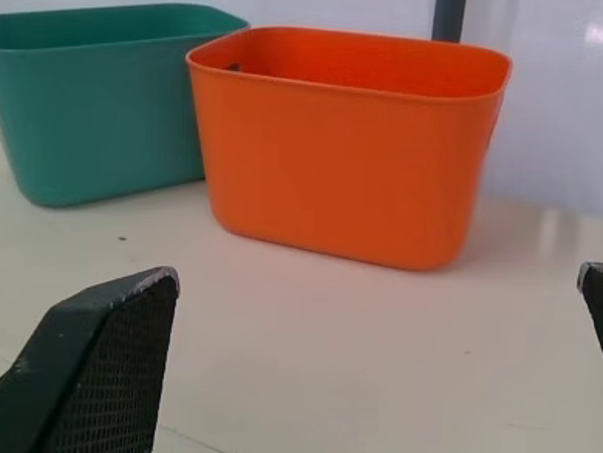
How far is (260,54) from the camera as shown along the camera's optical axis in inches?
23.29

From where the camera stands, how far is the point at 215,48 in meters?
0.530

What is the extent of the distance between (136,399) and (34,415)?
0.073ft

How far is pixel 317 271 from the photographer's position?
0.479m

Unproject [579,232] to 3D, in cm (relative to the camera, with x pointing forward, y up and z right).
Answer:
(54.2, -0.6, 25.6)

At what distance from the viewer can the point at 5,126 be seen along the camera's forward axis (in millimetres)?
537

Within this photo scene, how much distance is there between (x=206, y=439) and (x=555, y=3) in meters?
0.587

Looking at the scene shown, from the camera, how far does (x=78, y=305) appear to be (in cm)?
7.8

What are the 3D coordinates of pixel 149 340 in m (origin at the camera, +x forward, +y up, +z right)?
(0.088, -0.017, -0.022)

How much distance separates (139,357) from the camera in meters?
0.084

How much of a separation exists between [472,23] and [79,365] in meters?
0.711

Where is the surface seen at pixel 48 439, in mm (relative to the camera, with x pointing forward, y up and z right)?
(60, -21, -25)

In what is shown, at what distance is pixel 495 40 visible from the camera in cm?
69.5

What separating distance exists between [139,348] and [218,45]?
19.06 inches

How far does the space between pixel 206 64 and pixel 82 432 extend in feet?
1.570

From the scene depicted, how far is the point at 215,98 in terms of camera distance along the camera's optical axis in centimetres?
47.2

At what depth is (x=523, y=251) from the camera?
1.672ft
